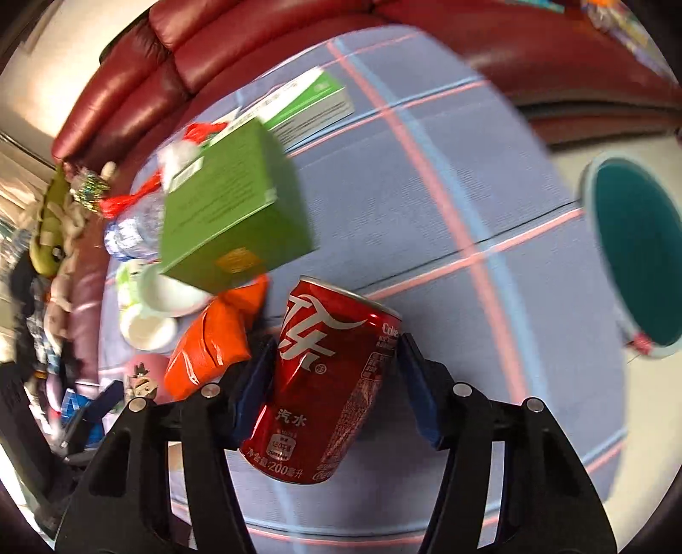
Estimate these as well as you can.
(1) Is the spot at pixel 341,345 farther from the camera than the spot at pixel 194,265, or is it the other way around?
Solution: The spot at pixel 194,265.
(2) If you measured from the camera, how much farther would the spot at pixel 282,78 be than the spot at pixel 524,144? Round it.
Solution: Approximately 15 cm.
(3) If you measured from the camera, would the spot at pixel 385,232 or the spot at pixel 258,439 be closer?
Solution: The spot at pixel 258,439.
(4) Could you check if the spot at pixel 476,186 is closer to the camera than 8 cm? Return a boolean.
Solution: False
